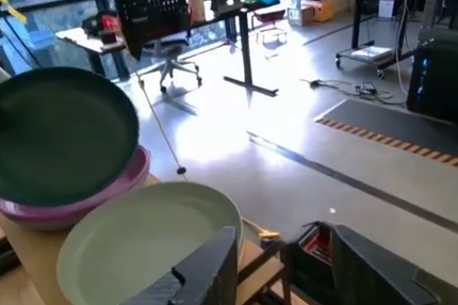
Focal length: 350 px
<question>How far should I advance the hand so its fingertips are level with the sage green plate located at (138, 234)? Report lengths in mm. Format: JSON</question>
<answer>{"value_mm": 244}</answer>
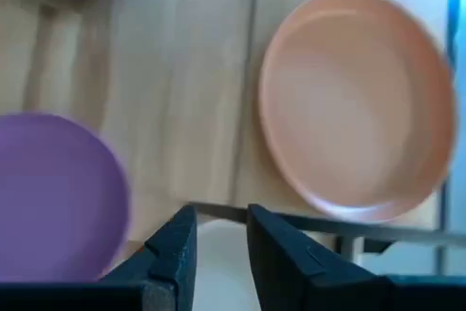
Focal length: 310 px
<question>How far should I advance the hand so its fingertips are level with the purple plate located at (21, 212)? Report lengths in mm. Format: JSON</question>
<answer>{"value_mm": 187}</answer>
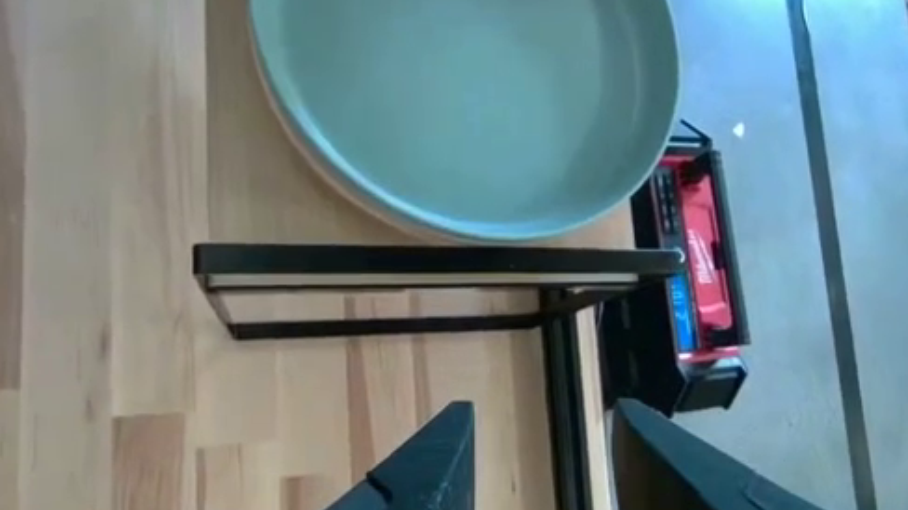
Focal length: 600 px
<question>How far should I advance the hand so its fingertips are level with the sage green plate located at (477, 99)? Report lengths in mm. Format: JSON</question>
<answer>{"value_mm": 186}</answer>
